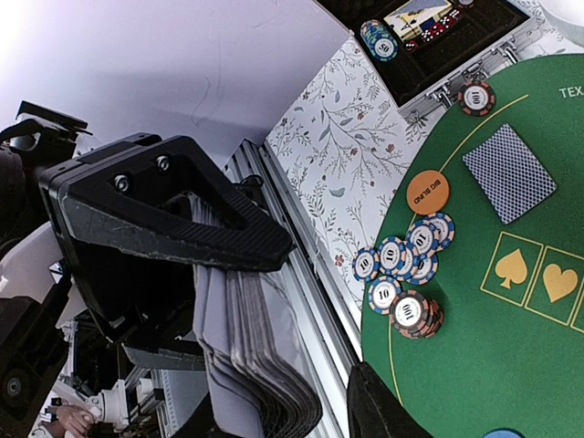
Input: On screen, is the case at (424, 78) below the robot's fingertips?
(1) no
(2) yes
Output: (1) no
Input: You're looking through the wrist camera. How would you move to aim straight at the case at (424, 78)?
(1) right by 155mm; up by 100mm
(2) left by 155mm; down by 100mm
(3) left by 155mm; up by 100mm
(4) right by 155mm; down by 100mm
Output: (1) right by 155mm; up by 100mm
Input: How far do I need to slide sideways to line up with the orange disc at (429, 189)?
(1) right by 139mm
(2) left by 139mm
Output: (1) right by 139mm
